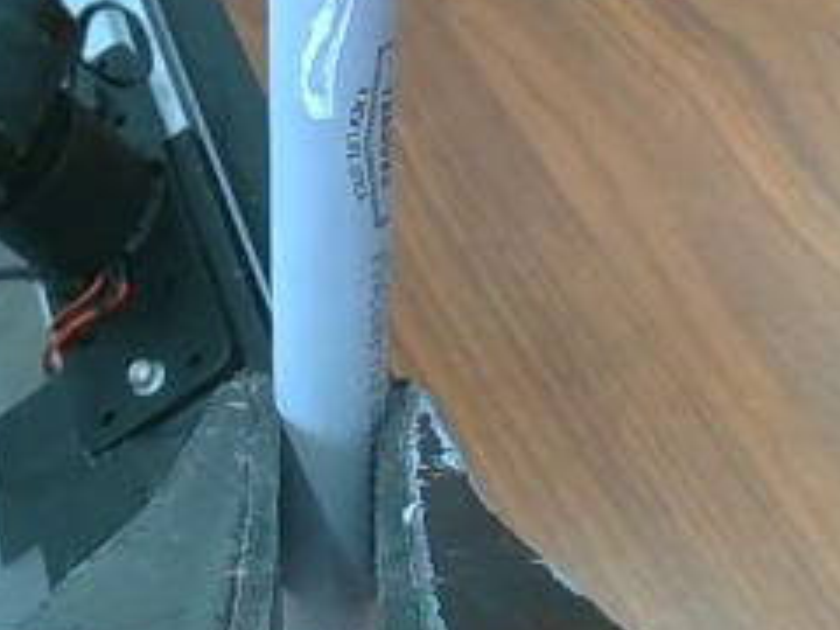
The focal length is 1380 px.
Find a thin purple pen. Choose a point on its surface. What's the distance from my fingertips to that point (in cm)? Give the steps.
Where the fingertips would meet: at (333, 415), depth ≈ 14.9 cm
Thin purple pen: at (330, 159), depth ≈ 11.9 cm
Forward = object depth − fingertip depth = 11.9 − 14.9 = -3.0 cm
Right of the fingertips ≈ 0.0 cm
Down from the fingertips ≈ -2.6 cm
Distance = √(forward² + right² + down²) = √((-3.0)² + 0.0² + (-2.6)²) = 4.0 cm
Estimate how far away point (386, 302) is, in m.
0.128
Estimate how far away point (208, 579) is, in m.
0.091
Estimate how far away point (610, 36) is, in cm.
49.2
